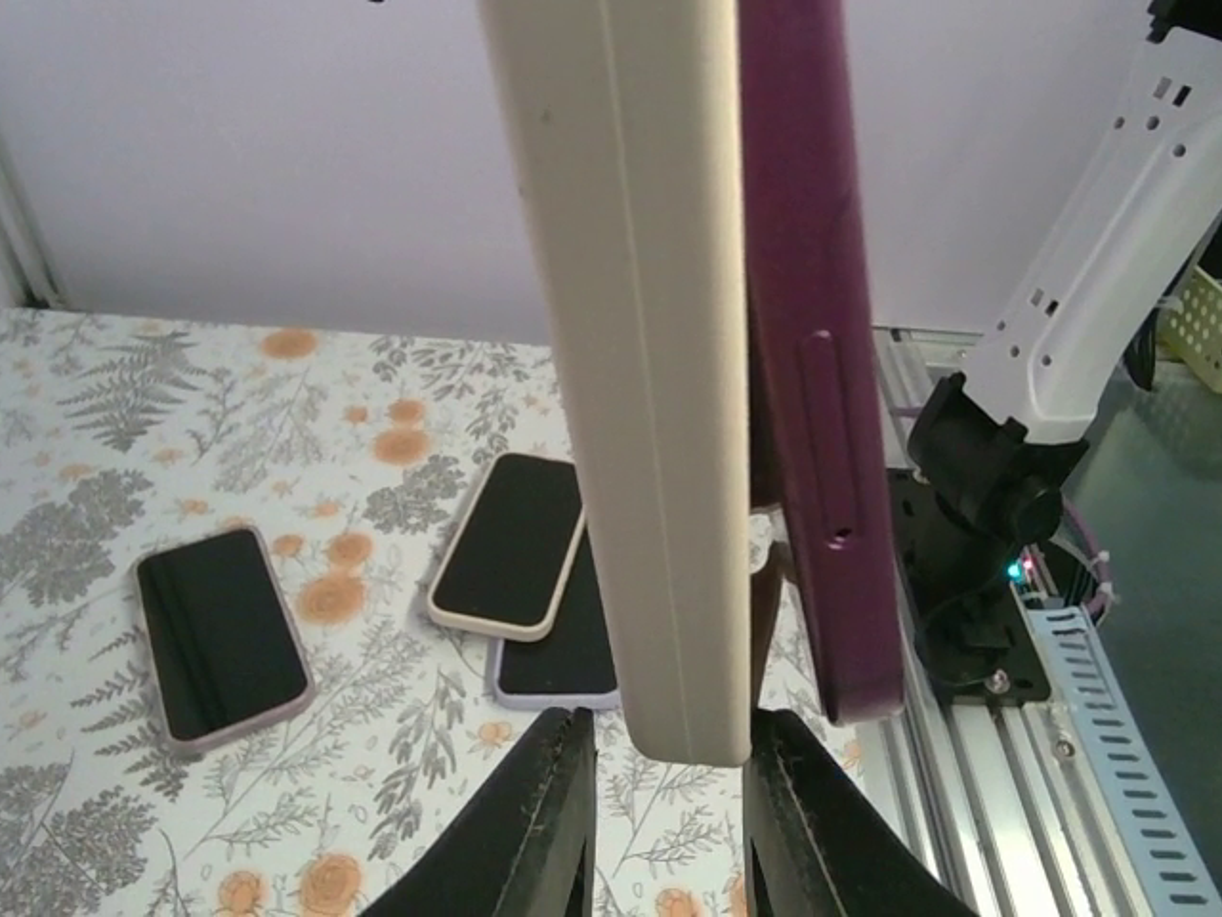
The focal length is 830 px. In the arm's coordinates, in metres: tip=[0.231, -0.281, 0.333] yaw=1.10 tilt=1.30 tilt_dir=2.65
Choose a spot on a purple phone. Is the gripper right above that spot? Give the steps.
Purple phone: at (820, 383)
Where the gripper would land: (670, 755)
Offset right in the image ≈ 0.006 m
Offset up in the image ≈ -0.004 m
Image right, in the arm's axes = (cos(yaw), sin(yaw)) = (cos(1.10), sin(1.10)) = (0.454, 0.891)
Image up, in the arm's axes = (-sin(yaw), cos(yaw)) = (-0.891, 0.454)
Move = offset right · image right + offset up · image up = 0.006 · (0.454, 0.891) + (-0.004) · (-0.891, 0.454) = (0.006, 0.004) m
New position = tip + move = (0.231, -0.281) + (0.006, 0.004) = (0.237, -0.277) m
Distance to move = √(0.006² + 0.004²) = 0.007 m
Lined up (within 0.02 m)? 0.007 < 0.02, so yes
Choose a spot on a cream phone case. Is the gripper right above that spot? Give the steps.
Cream phone case: at (634, 383)
Where the gripper would land: (670, 755)
Offset right in the image ≈ -0.006 m
Offset up in the image ≈ -0.005 m, ignoring height (the point only appears above the landing spot because of the viewpoint)
Image right, in the arm's axes = (cos(yaw), sin(yaw)) = (cos(1.10), sin(1.10)) = (0.454, 0.891)
Image up, in the arm's axes = (-sin(yaw), cos(yaw)) = (-0.891, 0.454)
Move = offset right · image right + offset up · image up = -0.006 · (0.454, 0.891) + (-0.005) · (-0.891, 0.454) = (0.002, -0.008) m
New position = tip + move = (0.231, -0.281) + (0.002, -0.008) = (0.233, -0.289) m
Distance to move = √(0.002² + (-0.008)²) = 0.008 m
Lined up (within 0.02 m)? 0.008 < 0.02, so yes
